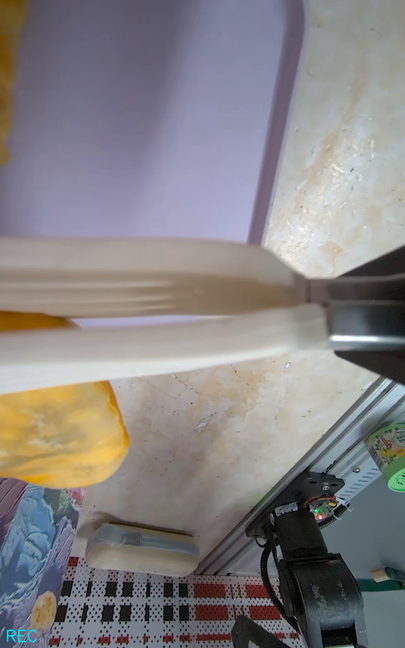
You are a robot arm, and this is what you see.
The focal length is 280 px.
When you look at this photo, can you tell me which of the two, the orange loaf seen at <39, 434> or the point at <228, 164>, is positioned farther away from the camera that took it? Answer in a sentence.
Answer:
The point at <228, 164> is further.
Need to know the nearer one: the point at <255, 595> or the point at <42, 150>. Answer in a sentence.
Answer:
That would be the point at <42, 150>.
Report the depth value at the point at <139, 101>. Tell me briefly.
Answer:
About 6.5 inches from the camera.
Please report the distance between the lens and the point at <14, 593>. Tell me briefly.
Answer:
Roughly 6.8 inches.
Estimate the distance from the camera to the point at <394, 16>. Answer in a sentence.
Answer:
The depth is 6.2 inches.
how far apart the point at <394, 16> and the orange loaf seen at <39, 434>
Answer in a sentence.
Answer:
That's roughly 10.7 inches.
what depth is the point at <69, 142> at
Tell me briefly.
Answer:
Close to 6.8 inches.
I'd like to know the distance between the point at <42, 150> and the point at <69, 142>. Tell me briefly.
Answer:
About 0.7 inches.
